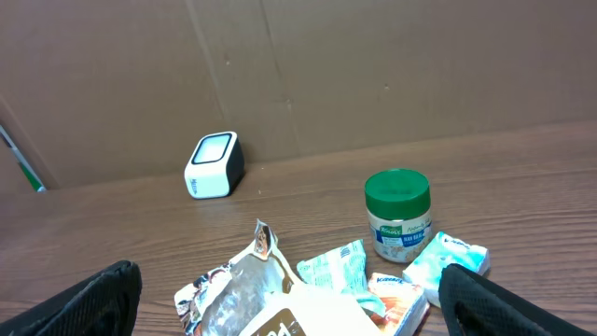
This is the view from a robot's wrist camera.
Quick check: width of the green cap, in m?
My estimate is 0.062 meters.
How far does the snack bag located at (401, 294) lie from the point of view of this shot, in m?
The snack bag located at (401, 294) sits about 0.265 meters away.
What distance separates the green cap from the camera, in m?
Somewhere near 0.315 meters.
